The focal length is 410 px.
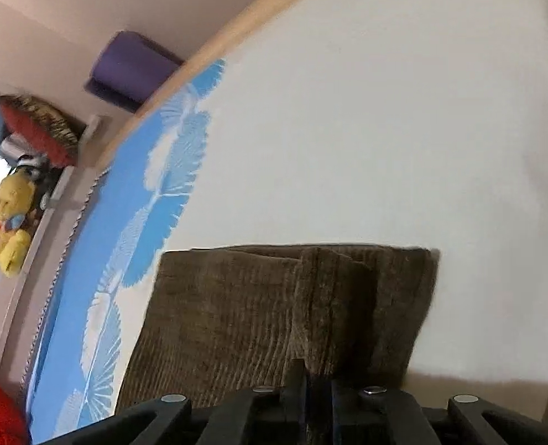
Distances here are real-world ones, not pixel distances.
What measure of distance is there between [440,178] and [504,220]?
0.042m

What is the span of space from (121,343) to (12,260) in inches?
43.84

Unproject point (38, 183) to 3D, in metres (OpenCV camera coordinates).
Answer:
(-0.909, -0.176, 1.419)

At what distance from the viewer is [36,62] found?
4.208 feet

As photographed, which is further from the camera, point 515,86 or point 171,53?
point 171,53

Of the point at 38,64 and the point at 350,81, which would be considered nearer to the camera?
the point at 350,81

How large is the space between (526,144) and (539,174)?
17 mm

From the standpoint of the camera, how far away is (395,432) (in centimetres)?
7.1

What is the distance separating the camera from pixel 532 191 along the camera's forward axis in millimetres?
133

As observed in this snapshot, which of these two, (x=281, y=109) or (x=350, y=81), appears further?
(x=281, y=109)

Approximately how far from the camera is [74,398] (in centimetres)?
57.4

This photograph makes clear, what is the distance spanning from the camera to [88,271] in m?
0.830

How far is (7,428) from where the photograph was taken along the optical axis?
2.658ft

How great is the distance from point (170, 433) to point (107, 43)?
1.520 m

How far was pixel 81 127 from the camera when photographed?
1415 mm

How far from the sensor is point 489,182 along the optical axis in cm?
15.2

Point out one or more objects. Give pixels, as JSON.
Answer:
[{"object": "pants", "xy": [236, 317]}]

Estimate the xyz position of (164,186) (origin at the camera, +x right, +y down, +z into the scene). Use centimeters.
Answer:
(-15.2, -5.1, 56.5)
